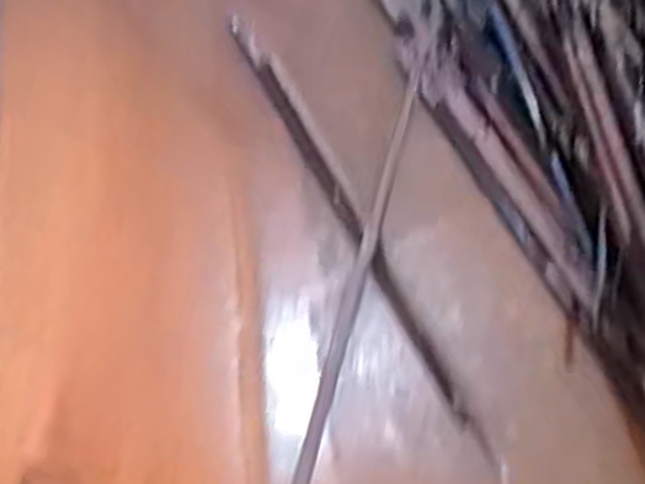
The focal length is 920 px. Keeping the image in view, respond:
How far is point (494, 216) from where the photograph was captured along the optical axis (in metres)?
0.33

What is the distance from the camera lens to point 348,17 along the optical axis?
1.161 ft

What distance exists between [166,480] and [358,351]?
7.3 cm

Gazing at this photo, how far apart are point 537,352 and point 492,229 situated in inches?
1.83

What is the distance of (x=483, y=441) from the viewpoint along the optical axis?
288mm

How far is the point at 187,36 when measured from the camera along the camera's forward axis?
343 millimetres

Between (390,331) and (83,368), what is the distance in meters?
0.10

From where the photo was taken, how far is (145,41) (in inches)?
13.54

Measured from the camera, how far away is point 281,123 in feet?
1.08

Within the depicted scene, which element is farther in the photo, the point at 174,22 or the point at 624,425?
the point at 174,22

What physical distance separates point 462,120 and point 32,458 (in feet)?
0.61

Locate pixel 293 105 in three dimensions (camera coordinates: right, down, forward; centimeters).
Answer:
(-1.0, -4.8, 32.9)

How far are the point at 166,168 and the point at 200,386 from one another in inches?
3.30

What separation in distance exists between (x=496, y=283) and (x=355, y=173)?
6.2cm

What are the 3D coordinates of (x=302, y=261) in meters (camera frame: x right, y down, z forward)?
(-0.007, 0.007, 0.308)

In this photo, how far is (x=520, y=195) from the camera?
324mm

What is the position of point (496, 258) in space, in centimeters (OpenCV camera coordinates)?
(5.9, 0.5, 31.9)

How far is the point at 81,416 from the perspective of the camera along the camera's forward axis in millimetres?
284

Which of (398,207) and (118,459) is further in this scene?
(398,207)

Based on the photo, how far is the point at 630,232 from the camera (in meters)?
0.29

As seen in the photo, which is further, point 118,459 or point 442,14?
point 442,14
